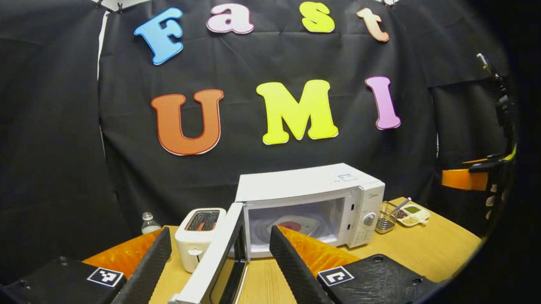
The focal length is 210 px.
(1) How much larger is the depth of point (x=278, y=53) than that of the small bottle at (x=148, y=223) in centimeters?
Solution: approximately 37.0 cm
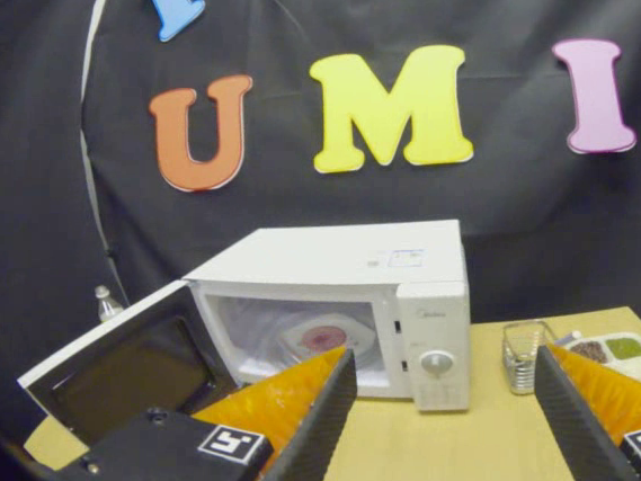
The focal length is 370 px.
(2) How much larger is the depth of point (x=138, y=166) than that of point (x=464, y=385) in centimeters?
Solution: approximately 43.3 cm
